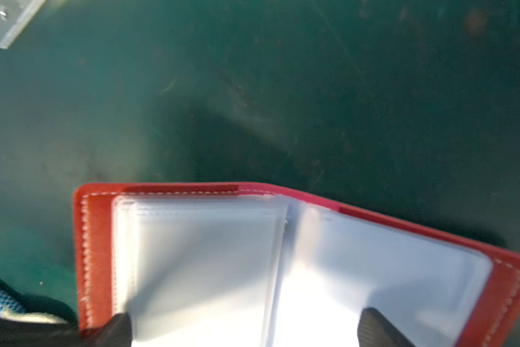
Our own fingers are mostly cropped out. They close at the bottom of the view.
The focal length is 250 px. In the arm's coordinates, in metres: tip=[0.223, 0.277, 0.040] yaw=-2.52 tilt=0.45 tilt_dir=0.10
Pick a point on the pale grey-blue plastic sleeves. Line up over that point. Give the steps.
Pale grey-blue plastic sleeves: pixel (204, 277)
Going straight down, the gripper lands at: (249, 328)
Error right in the picture ≈ -0.015 m
Error up in the picture ≈ 0.022 m
Picture right, in the arm's axes = (cos(yaw), sin(yaw)) = (cos(-2.52), sin(-2.52)) = (-0.813, -0.582)
Picture up, in the arm's axes = (-sin(yaw), cos(yaw)) = (0.582, -0.813)
Move = error right × picture right + error up × picture up = -0.015 × (-0.813, -0.582) + 0.022 × (0.582, -0.813) = (0.025, -0.009) m
Target = tip + move = (0.223, 0.277) + (0.025, -0.009) = (0.248, 0.268) m
Distance to move = √(0.025² + (-0.009)²) = 0.027 m
Already lined up (within 0.02 m)? 0.027 ≥ 0.02, so no
